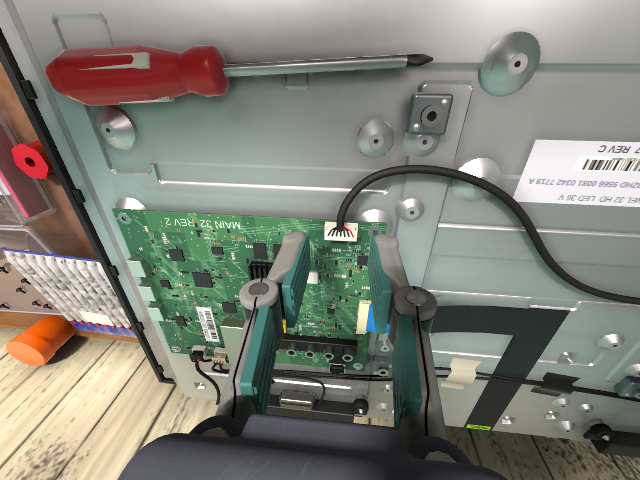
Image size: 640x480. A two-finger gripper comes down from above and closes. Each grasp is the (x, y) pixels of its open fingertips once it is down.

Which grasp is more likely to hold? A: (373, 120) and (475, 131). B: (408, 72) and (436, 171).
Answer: A

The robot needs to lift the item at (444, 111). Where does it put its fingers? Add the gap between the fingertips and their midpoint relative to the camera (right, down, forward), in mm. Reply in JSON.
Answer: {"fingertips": [[385, 126], [464, 126]], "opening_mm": 42, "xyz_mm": [57, -62, 148]}

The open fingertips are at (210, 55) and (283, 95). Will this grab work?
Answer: No

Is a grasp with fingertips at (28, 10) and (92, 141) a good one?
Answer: No

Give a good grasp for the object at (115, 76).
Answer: [[228, 18], [244, 116]]

